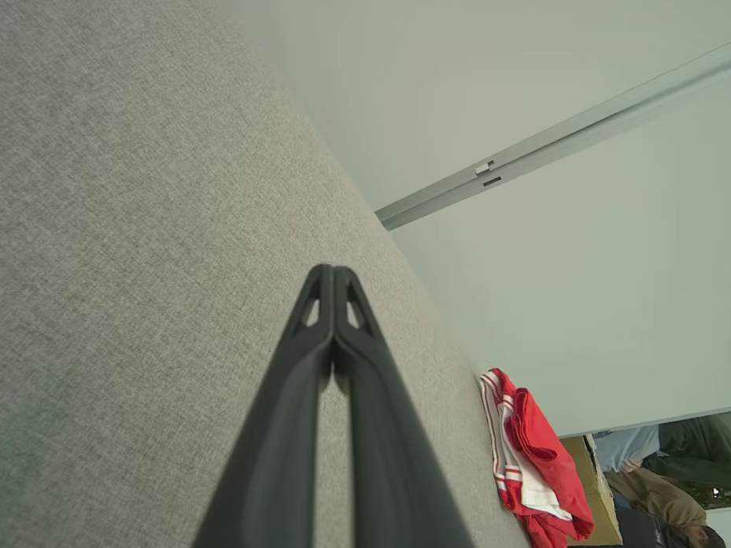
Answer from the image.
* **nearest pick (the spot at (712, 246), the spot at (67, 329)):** The spot at (67, 329)
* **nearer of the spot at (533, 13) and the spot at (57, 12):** The spot at (57, 12)
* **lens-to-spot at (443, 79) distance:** 24.7 inches
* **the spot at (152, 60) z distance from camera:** 7.8 inches
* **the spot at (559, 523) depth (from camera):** 19.6 inches
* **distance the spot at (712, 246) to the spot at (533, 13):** 21.5 inches
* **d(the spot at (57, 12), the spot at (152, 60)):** 1.9 inches
